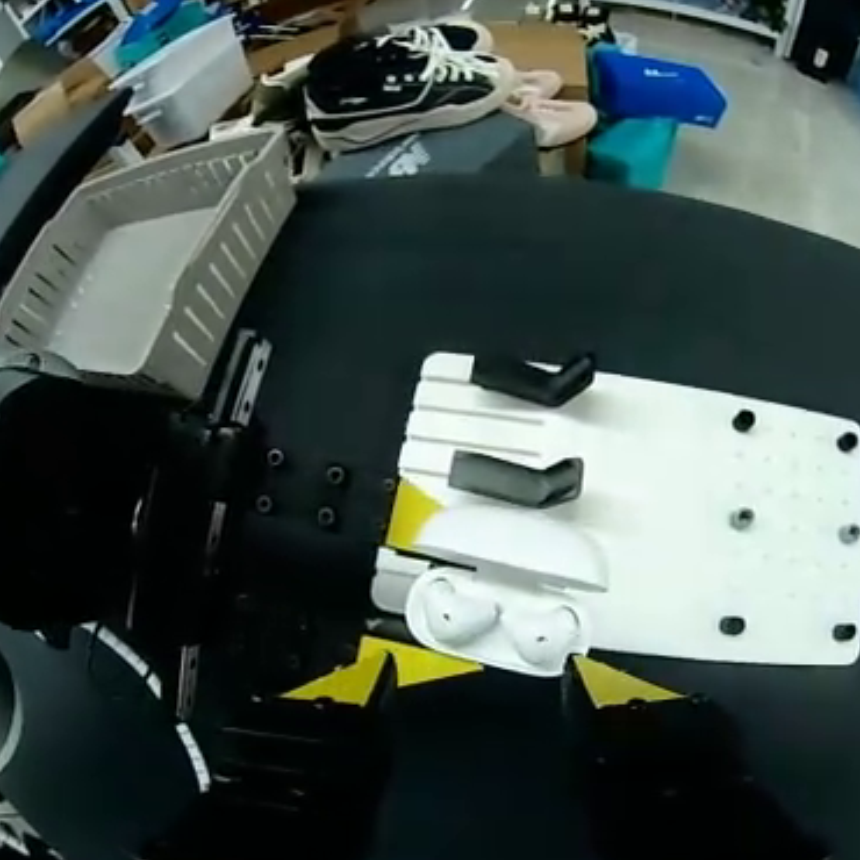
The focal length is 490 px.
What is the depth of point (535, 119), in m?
0.647
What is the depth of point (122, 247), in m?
0.411
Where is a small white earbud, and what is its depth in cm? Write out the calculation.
Pixel: (459, 617)
Endpoints: (424, 601), (487, 631)
Size in the image = √((487 - 424)² + (631 - 601)²) = 70 px
Physical size ≈ 1.8 cm
Distance = focal length × physical size / size in the image = 490 × 1.8 / 70 = 12.6 cm
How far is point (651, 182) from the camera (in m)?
1.094
